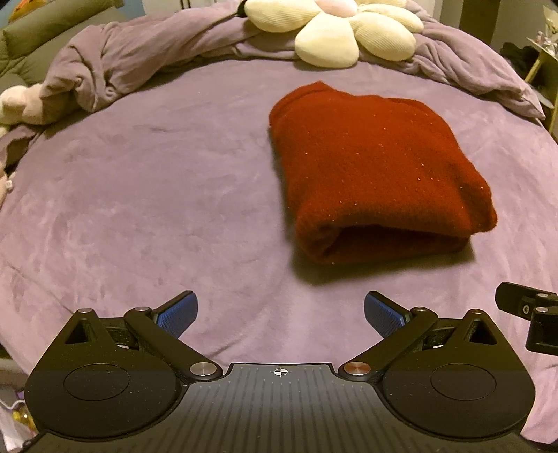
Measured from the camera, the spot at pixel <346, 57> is 53.0 cm away.
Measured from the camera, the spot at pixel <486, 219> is 17.4 cm away.
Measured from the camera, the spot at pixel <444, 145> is 19.6 cm away.
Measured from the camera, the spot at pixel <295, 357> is 18.8 cm away.
